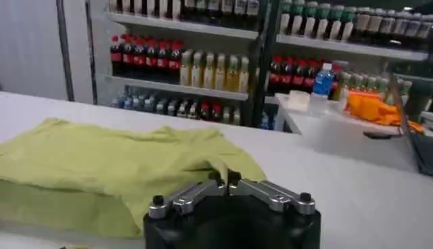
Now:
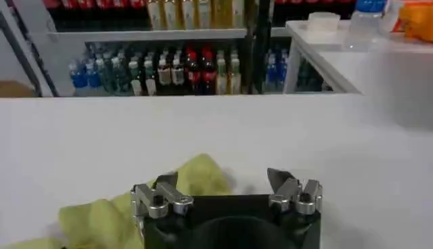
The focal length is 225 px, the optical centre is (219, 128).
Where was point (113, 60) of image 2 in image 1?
[145, 101]
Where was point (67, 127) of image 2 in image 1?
[137, 123]
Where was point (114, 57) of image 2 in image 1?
[146, 99]
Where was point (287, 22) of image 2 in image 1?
[275, 94]
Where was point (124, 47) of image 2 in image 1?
[155, 94]
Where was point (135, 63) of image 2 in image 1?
[161, 106]
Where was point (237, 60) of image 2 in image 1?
[238, 116]
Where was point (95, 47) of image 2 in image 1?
[132, 90]
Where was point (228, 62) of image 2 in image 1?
[231, 116]
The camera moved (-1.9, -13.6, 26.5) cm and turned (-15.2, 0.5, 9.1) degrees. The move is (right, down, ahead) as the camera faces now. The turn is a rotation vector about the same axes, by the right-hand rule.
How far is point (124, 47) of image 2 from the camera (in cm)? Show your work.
Same point in image 1: (155, 94)
Lens distortion: small
Corrected for the turn = (155, 94) rotated by (15.2, -0.5, -9.1) degrees = (138, 41)
Disparity in x = 138 - 124 = 14 px
Pixels from centre = 138 - 219 = -81 px
Depth = (focal length * move right - pixels from centre * move ahead) / disparity = (225 * (-1.9) - (-81) * 26.5) / 14 = (-427.5 - (-2146.5)) / 14 = 1719 / 14 = 122.8 cm
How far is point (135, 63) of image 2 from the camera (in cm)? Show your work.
Same point in image 1: (161, 106)
Lens distortion: small
Corrected for the turn = (161, 106) rotated by (15.2, -0.5, -9.1) degrees = (148, 53)
Disparity in x = 148 - 135 = 13 px
Pixels from centre = 148 - 219 = -71 px
Depth = (focal length * move right - pixels from centre * move ahead) / disparity = (225 * (-1.9) - (-71) * 26.5) / 13 = (-427.5 - (-1881.5)) / 13 = 1454 / 13 = 111.8 cm
